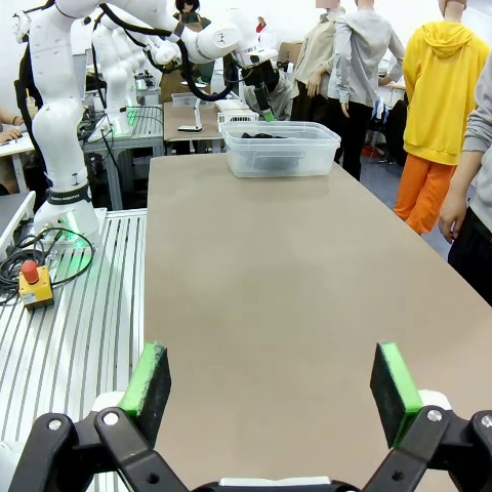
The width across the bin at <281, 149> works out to 31.4 cm.
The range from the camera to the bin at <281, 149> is 97.6 cm.
